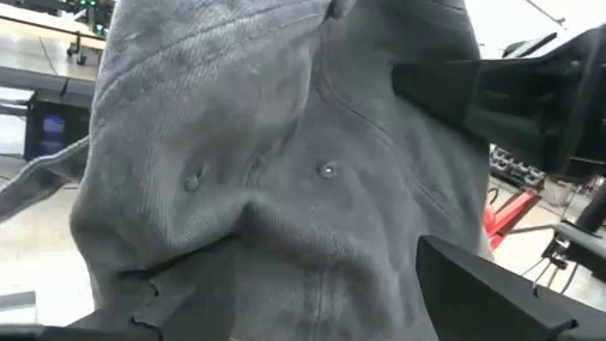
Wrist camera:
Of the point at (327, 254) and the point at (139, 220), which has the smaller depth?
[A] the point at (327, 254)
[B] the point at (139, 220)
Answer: B
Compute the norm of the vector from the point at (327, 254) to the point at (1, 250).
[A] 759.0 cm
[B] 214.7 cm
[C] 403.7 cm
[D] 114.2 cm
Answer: B
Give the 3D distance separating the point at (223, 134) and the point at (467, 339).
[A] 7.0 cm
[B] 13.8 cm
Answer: A
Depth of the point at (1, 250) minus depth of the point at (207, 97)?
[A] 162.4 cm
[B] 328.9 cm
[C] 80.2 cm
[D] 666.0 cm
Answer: A
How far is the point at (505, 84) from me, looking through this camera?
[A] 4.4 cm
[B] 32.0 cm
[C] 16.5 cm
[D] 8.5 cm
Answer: C
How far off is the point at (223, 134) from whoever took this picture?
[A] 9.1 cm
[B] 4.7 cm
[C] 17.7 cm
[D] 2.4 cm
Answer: A
